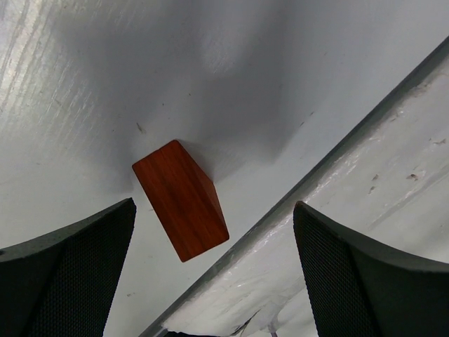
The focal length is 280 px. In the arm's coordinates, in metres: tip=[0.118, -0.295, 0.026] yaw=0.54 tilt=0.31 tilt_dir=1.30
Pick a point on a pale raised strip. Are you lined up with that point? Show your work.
Pale raised strip: at (365, 175)
Spot straight below the gripper: (212, 202)
Gap right in the picture: about 0.111 m
Gap up in the picture: about -0.014 m (measured in the arm's xy plane; from this camera angle, the point appears above the landing spot)
Picture right, in the arm's axes = (cos(yaw), sin(yaw)) = (cos(0.54), sin(0.54)) = (0.858, 0.514)
Picture up, in the arm's axes = (-sin(yaw), cos(yaw)) = (-0.514, 0.858)
Move = gap right * picture right + gap up * picture up = 0.111 * (0.858, 0.514) + (-0.014) * (-0.514, 0.858) = (0.102, 0.045) m
Target = tip + move = (0.118, -0.295) + (0.102, 0.045) = (0.220, -0.250) m
Length of the move = sqrt(0.102^2 + 0.045^2) = 0.111 m
Lined up (within 0.02 m)? 0.111 >= 0.02, so no
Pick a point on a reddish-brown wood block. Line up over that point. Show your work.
Reddish-brown wood block: at (181, 199)
Spot straight below the gripper: (212, 202)
Gap right in the picture: about -0.016 m
Gap up in the picture: about 0.008 m
Picture right, in the arm's axes = (cos(yaw), sin(yaw)) = (cos(0.54), sin(0.54)) = (0.858, 0.514)
Picture up, in the arm's axes = (-sin(yaw), cos(yaw)) = (-0.514, 0.858)
Move = gap right * picture right + gap up * picture up = -0.016 * (0.858, 0.514) + 0.008 * (-0.514, 0.858) = (-0.018, -0.001) m
Target = tip + move = (0.118, -0.295) + (-0.018, -0.001) = (0.100, -0.296) m
Length of the move = sqrt((-0.018)^2 + (-0.001)^2) = 0.018 m
Lined up already (within 0.02 m)? 0.018 < 0.02, so yes
